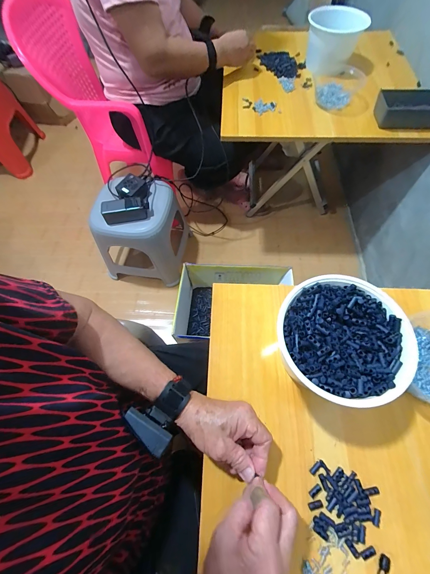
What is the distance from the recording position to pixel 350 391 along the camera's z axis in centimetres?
30.6

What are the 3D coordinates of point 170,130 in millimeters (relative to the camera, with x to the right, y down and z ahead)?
(-146, -513, 840)

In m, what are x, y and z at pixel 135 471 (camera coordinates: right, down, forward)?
(-0.105, 0.244, 0.338)

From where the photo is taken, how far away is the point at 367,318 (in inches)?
13.98

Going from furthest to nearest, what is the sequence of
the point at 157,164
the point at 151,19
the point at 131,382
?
the point at 157,164 → the point at 151,19 → the point at 131,382

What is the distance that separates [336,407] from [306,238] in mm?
868

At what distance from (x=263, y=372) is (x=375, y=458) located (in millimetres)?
189

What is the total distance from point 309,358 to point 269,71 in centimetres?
93.2

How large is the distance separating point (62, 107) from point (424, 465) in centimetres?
211.2

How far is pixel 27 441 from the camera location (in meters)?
0.22

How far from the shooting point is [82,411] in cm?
27.2

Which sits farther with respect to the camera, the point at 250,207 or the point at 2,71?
the point at 2,71

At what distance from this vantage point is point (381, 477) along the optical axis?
351 millimetres

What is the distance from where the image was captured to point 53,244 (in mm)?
1190

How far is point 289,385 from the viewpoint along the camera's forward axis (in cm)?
40.9

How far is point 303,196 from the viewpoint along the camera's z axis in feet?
4.18

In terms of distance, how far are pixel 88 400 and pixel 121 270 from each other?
0.77 meters

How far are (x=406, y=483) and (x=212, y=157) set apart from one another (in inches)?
37.02

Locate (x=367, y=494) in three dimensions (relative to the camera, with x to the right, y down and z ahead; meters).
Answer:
(0.203, 0.277, 0.343)

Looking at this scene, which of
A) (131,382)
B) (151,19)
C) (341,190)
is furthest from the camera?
(341,190)

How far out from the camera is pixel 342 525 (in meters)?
0.33

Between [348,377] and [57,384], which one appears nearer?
[57,384]

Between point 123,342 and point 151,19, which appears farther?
point 151,19
